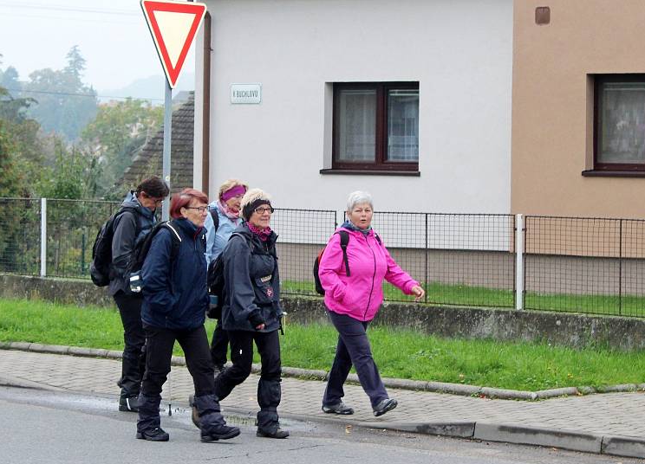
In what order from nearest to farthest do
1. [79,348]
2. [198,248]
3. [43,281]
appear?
[198,248] → [79,348] → [43,281]

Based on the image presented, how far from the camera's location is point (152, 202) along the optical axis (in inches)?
394

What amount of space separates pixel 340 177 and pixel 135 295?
787 cm

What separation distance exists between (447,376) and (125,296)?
10.2ft

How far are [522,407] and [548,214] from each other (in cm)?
576

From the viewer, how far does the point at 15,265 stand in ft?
56.9

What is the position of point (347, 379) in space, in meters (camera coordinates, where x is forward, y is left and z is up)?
(11.73, -0.23, -1.38)

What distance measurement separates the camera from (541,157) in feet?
51.3

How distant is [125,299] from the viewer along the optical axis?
10.0 meters

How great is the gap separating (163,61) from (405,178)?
7594 mm

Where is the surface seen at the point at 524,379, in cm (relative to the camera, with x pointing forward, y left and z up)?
(1107, -178, -130)

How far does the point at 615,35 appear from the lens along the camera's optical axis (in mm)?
15134

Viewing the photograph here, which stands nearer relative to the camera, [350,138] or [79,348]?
[79,348]

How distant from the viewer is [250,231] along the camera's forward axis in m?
9.13

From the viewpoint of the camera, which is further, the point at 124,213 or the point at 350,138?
the point at 350,138

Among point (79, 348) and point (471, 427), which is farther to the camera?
point (79, 348)

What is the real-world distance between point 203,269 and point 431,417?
2.23 metres

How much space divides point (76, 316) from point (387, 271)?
6.17 metres

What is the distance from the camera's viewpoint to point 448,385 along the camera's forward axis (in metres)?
11.0

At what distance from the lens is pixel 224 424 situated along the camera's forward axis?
8971mm

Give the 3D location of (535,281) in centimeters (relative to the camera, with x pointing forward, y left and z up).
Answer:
(1405, -238, -56)

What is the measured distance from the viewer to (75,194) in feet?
93.3

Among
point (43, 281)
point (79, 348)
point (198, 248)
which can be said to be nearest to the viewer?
point (198, 248)
